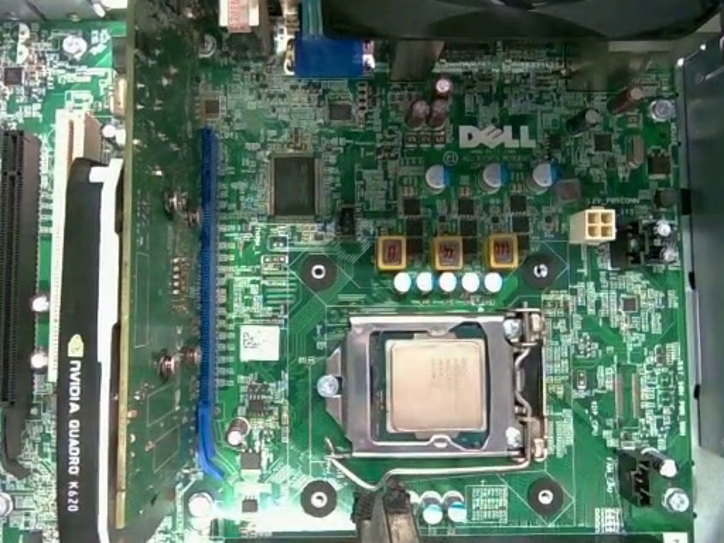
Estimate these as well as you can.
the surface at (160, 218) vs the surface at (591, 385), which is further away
The surface at (591, 385) is the farther one.
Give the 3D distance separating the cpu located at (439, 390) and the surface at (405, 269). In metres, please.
The distance is about 0.041 m.
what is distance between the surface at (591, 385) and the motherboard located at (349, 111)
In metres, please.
Looks like 0.124 m.
